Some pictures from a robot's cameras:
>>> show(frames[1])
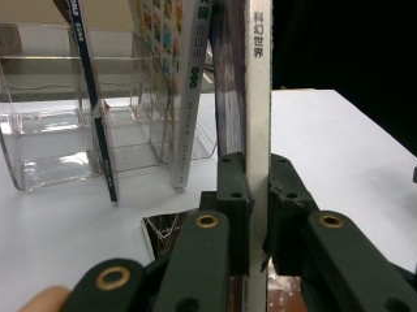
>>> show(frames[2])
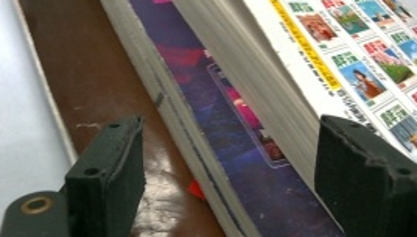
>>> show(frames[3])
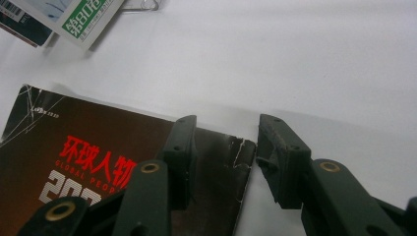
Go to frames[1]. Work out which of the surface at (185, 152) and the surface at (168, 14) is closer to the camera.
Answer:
surface at (168, 14)
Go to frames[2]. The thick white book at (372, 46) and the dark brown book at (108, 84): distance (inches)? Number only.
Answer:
6.3
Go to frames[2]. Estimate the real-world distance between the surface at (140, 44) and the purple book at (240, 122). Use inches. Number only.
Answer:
2.4
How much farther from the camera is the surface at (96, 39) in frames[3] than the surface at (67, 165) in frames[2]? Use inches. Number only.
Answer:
2.1
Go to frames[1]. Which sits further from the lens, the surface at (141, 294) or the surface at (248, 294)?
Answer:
surface at (248, 294)
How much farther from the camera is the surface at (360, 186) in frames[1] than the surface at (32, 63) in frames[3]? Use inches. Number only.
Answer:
8.1
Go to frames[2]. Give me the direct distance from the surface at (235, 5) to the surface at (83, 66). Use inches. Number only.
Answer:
3.2
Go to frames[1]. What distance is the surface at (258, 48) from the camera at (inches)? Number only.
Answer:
3.5
